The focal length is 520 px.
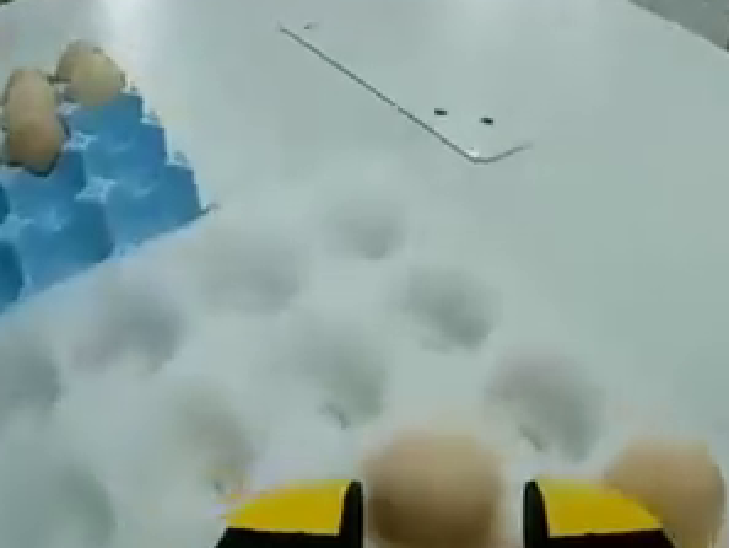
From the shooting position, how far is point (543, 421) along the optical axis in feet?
0.516

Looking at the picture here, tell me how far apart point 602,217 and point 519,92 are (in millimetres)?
160

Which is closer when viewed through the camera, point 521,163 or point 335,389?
point 335,389

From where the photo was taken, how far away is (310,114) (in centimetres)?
34.4

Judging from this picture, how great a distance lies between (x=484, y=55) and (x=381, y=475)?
41.0 cm

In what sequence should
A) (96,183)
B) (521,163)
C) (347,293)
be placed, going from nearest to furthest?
(347,293), (96,183), (521,163)

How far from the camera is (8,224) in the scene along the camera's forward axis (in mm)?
202

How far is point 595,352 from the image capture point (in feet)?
0.584

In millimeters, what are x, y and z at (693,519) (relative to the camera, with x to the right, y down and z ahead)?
(91, 73, 115)

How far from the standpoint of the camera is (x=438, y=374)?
0.170m

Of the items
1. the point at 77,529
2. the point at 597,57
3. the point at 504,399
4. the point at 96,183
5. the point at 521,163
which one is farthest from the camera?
the point at 597,57

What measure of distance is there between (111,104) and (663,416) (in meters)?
0.336

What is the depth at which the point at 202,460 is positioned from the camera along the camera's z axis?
145mm

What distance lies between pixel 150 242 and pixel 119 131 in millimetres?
118

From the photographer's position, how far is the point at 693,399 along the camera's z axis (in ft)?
0.636

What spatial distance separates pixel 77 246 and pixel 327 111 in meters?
0.200

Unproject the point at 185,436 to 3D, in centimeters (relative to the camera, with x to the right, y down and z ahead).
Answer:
(-5.7, 5.1, 15.1)

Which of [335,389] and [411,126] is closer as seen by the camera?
[335,389]

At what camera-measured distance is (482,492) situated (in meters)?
0.125

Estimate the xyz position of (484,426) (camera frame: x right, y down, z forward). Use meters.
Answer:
(0.037, 0.049, 0.156)

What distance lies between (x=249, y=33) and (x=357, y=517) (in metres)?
0.464

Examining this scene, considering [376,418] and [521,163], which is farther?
[521,163]

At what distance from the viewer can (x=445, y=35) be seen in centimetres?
47.1
